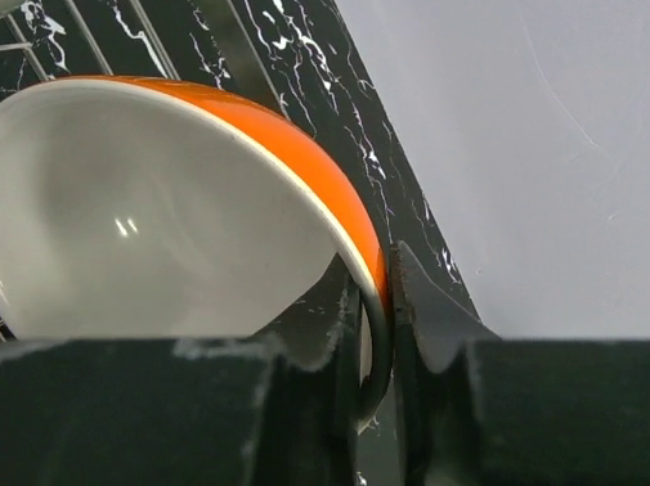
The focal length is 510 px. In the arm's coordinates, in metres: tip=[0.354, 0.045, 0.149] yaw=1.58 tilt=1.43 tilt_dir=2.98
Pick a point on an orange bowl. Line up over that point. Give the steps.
Orange bowl: pixel (135, 208)
Going straight down, the gripper lands at: (138, 324)
Offset right in the picture ≈ -0.049 m
Offset up in the picture ≈ 0.014 m
Picture right, in the arm's axes = (cos(yaw), sin(yaw)) = (cos(1.58), sin(1.58)) = (-0.009, 1.000)
Picture up, in the arm's axes = (-sin(yaw), cos(yaw)) = (-1.000, -0.009)
Move = offset right × picture right + offset up × picture up = -0.049 × (-0.009, 1.000) + 0.014 × (-1.000, -0.009) = (-0.014, -0.049) m
Goal = tip + move = (0.354, 0.045) + (-0.014, -0.049) = (0.340, -0.004) m
Length of the move = √((-0.014)² + (-0.049)²) = 0.051 m
Already lined up (within 0.02 m)? 0.051 ≥ 0.02, so no
